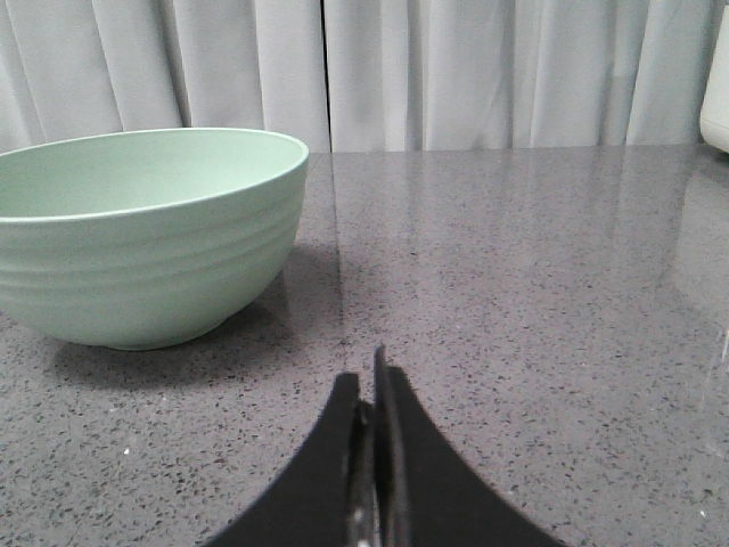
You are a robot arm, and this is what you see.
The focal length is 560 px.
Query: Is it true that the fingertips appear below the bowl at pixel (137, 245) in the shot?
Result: yes
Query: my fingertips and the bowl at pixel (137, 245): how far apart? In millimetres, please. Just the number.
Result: 158
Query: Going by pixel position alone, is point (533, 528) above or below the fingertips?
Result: below
